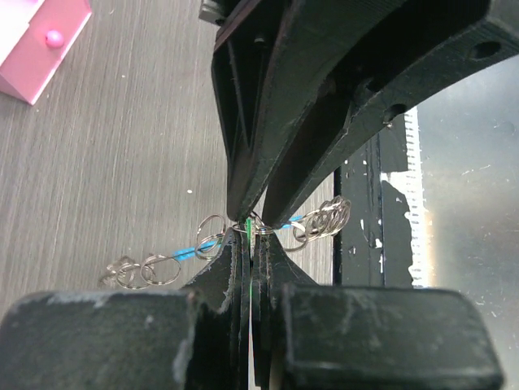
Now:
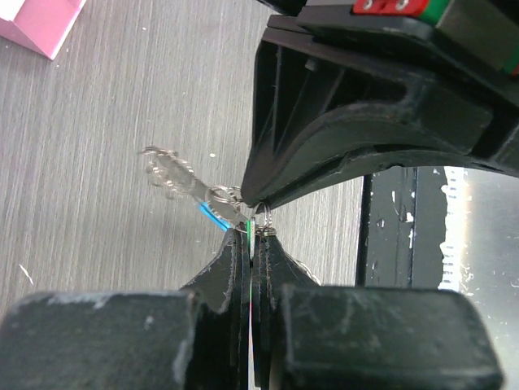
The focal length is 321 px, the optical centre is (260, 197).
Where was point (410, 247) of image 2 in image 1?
[381, 271]
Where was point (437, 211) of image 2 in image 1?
[403, 236]
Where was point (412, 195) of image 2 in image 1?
[379, 222]
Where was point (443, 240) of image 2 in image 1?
[411, 263]
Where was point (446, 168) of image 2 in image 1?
[407, 196]
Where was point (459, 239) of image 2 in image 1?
[425, 262]
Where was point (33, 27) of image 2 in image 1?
[16, 75]
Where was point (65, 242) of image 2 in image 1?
[39, 283]
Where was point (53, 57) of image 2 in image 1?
[33, 102]
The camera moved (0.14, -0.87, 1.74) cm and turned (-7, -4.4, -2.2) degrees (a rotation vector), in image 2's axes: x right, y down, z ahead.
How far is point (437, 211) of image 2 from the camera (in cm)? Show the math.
Same point in image 1: (403, 236)
Lens distortion: small
Corrected for the turn = (403, 236) rotated by (7, 4.4, 2.2) degrees = (431, 203)
Disparity in y = 203 − 211 = -8 px, too small to triangulate
Depth by eye ≈ 40.8 cm
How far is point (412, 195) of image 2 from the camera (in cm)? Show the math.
Same point in image 1: (379, 222)
Lens distortion: small
Corrected for the turn = (379, 222) rotated by (7, 4.4, 2.2) degrees = (407, 188)
Disparity in y = 188 − 195 = -7 px, too small to triangulate
Depth by eye ≈ 40.6 cm
